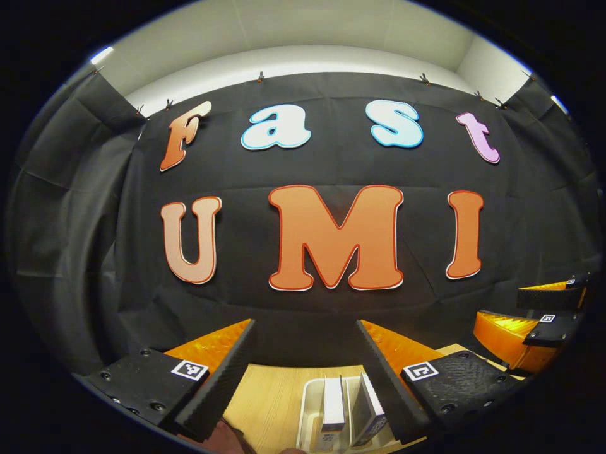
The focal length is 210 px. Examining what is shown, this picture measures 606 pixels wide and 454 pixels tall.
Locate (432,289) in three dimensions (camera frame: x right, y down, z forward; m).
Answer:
(0.402, 0.220, 0.509)

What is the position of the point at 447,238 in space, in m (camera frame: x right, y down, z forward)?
(0.433, 0.035, 0.493)

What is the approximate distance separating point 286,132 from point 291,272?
49.8 cm

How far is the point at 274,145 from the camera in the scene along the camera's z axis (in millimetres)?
599

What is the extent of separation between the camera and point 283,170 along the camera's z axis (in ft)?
1.91

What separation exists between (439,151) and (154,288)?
1.23 metres

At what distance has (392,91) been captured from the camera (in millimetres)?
602

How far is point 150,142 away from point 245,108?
54.5 centimetres

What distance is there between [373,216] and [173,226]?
2.183ft

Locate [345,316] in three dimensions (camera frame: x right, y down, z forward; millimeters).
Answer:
(125, 296, 530)

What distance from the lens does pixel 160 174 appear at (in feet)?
2.23

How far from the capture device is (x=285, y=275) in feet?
1.77

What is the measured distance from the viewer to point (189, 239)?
1.998 feet

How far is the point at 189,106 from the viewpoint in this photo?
698 millimetres

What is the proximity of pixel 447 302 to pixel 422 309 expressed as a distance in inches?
3.44

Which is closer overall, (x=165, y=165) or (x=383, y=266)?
(x=383, y=266)

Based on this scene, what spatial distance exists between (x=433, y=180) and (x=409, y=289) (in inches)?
15.14

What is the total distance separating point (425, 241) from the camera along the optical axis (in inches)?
20.50

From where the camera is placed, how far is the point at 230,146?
614mm
